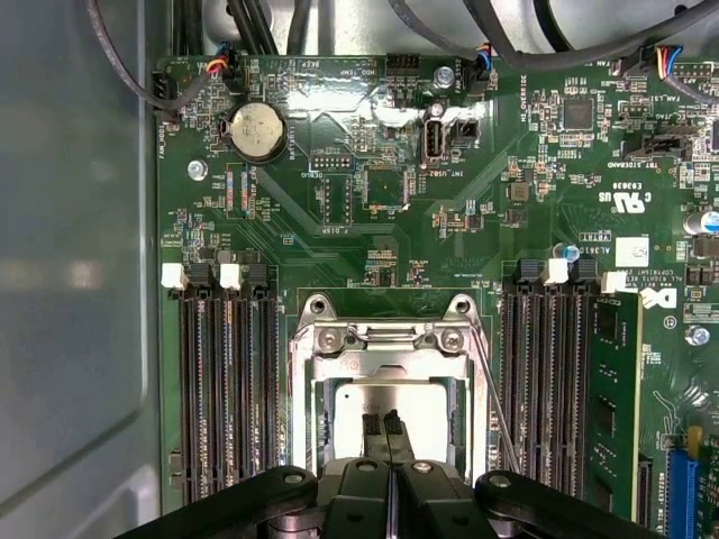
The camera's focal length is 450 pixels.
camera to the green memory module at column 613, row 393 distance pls Approximately 152 mm.
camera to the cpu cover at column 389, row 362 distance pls Approximately 166 mm.
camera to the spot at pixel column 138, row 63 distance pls Approximately 160 mm.
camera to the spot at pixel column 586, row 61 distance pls Approximately 160 mm.
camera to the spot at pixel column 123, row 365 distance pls Approximately 152 mm.
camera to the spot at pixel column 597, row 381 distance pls Approximately 162 mm.
